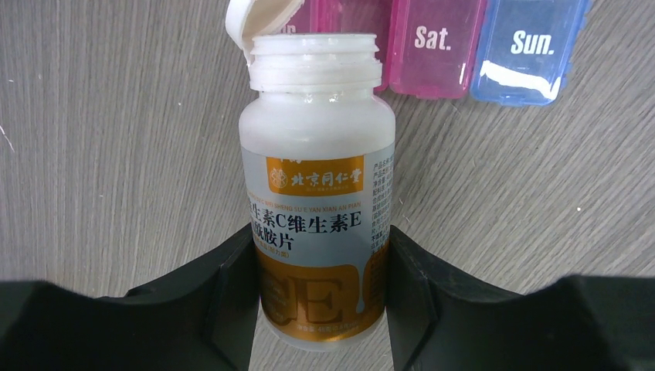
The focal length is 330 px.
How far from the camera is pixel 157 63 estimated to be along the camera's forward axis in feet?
0.565

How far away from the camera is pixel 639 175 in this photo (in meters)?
0.132

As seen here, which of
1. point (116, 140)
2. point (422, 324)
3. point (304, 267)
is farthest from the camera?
point (116, 140)

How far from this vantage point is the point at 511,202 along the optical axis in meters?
0.150

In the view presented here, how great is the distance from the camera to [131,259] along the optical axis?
0.772ft

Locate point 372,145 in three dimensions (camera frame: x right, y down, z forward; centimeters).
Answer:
(1.2, -1.1, 9.2)

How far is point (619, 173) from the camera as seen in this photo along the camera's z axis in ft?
0.439

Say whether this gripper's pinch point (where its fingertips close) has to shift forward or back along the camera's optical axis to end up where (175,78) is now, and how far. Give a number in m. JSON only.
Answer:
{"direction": "forward", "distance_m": 0.023}

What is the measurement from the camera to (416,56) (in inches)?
4.59

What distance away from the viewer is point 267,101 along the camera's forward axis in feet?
0.301

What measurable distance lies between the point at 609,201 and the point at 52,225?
1.116ft

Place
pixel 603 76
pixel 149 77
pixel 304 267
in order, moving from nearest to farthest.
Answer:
pixel 304 267 < pixel 603 76 < pixel 149 77

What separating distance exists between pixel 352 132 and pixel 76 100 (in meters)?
0.193

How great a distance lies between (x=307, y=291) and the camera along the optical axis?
0.105m

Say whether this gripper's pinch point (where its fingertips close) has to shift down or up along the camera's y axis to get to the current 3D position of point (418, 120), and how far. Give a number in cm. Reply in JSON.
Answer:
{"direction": "up", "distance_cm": 4.8}

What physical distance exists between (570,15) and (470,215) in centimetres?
8.7

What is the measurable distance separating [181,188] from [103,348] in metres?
0.164

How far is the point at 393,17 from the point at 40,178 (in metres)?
0.255

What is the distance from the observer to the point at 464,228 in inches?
6.31

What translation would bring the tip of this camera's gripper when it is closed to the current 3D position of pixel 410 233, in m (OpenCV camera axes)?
(0.045, 0.006, 0.020)

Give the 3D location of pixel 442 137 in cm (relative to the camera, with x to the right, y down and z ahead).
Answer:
(5.1, -2.2, 14.7)

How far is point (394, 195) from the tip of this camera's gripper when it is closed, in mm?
41

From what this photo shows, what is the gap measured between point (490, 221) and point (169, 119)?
0.570 feet

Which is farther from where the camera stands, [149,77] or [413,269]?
[149,77]

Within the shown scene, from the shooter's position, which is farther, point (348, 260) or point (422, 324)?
point (348, 260)

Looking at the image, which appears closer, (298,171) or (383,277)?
(298,171)

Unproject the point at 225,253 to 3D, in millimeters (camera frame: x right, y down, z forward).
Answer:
(-31, 21, 101)
